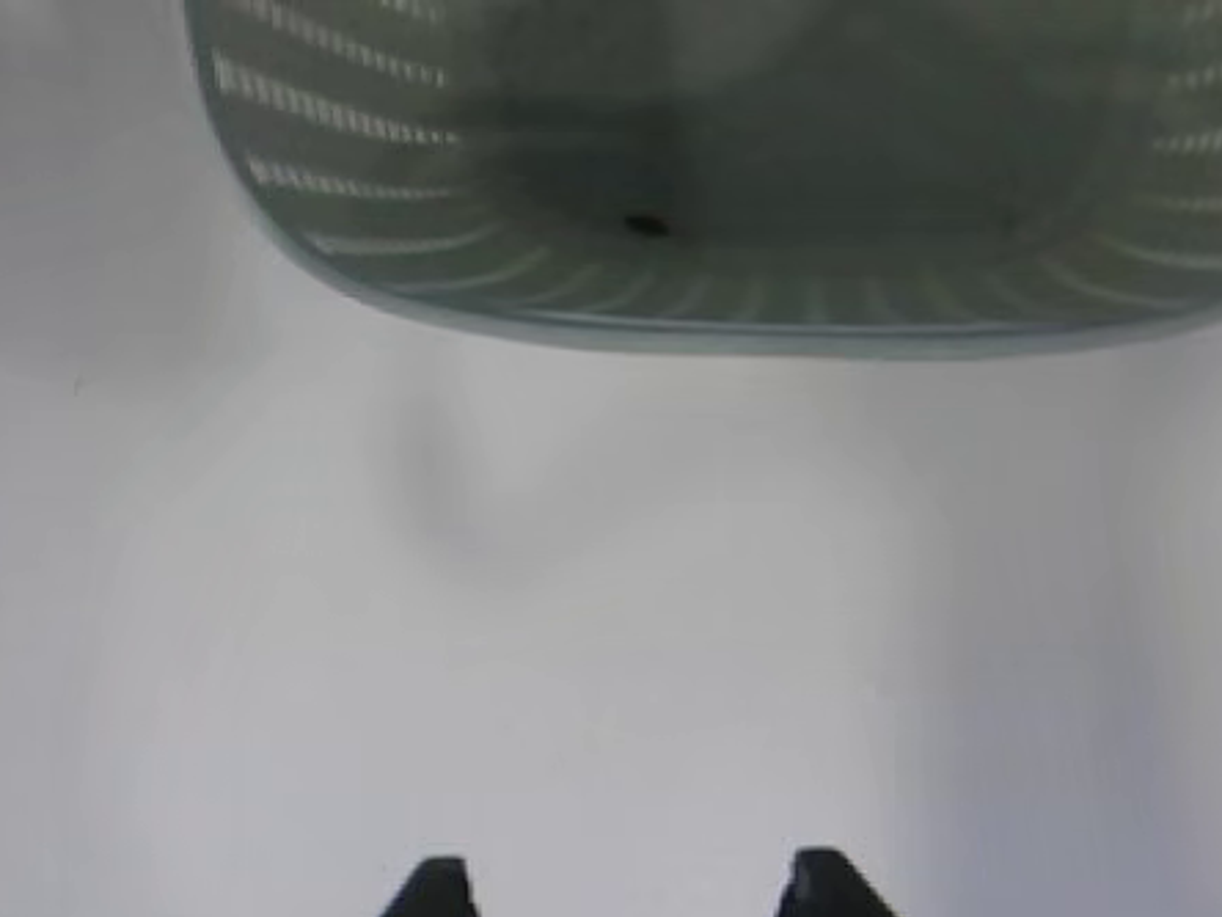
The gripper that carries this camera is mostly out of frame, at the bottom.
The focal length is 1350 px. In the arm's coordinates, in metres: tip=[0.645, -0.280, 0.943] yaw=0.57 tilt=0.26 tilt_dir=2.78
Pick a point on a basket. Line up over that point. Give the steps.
Basket: at (818, 265)
Going straight down, the gripper lands at: (718, 581)
Gap right in the image ≈ 0.016 m
Gap up in the image ≈ 0.059 m
Image right, in the arm's axes = (cos(yaw), sin(yaw)) = (cos(0.57), sin(0.57)) = (0.842, 0.540)
Image up, in the arm's axes = (-sin(yaw), cos(yaw)) = (-0.540, 0.842)
Move = gap right × image right + gap up × image up = 0.016 × (0.842, 0.540) + 0.059 × (-0.540, 0.842) = (-0.018, 0.058) m
Goal = tip + move = (0.645, -0.280) + (-0.018, 0.058) = (0.627, -0.222) m
Distance to move = √((-0.018)² + 0.058²) = 0.061 m
Lined up to begin with (within 0.02 m)? 0.061 ≥ 0.02, so no
